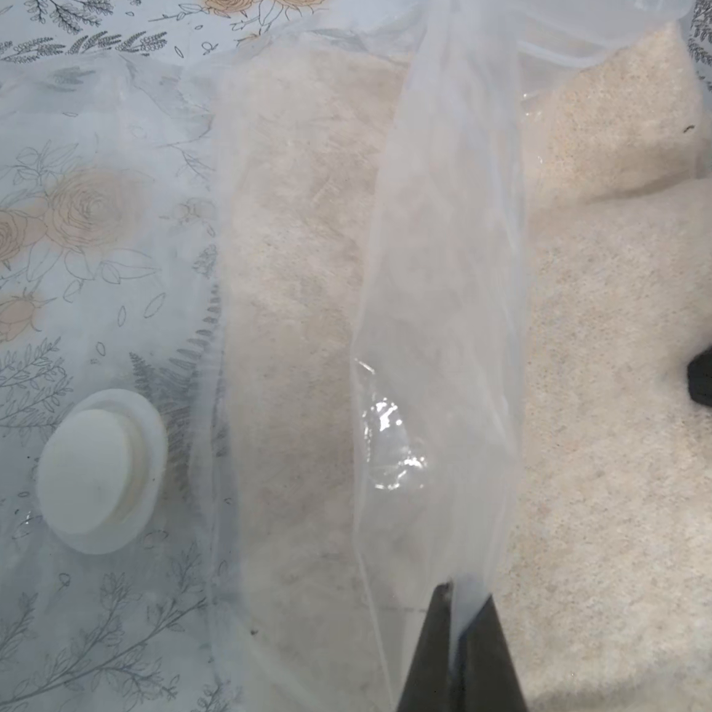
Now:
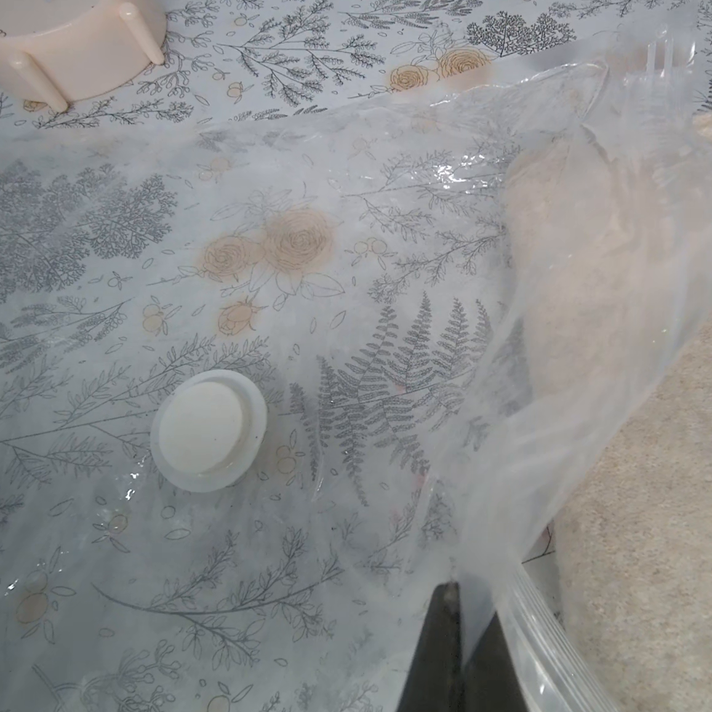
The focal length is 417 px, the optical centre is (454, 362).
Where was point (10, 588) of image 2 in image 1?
out of view
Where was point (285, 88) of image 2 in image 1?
[60, 9]
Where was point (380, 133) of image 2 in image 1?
[196, 65]
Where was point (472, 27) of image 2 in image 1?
out of view
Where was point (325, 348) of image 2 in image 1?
[141, 342]
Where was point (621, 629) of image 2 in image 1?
hidden
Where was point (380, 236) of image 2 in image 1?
[203, 194]
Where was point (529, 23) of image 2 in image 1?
out of view
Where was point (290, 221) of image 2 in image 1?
[79, 184]
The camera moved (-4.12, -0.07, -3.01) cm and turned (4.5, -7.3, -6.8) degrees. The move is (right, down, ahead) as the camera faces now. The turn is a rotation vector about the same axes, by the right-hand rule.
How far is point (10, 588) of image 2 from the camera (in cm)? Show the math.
Same point in image 1: out of view, so can't triangulate
Depth by eye ≈ 18.7 cm
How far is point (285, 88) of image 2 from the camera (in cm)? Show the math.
Same point in image 1: (60, 9)
Lens distortion: small, but non-square pixels can throw off triangulation
Depth by eye ≈ 29.2 cm
